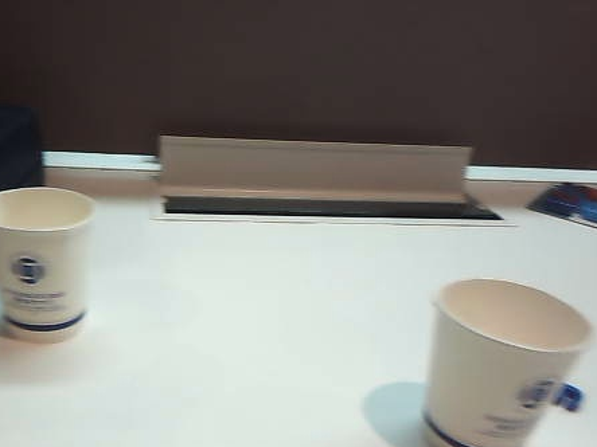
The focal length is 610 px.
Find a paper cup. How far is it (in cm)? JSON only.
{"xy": [46, 261], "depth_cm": 36.5}
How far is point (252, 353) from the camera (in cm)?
41.0
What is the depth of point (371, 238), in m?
0.599
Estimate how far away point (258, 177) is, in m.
0.700
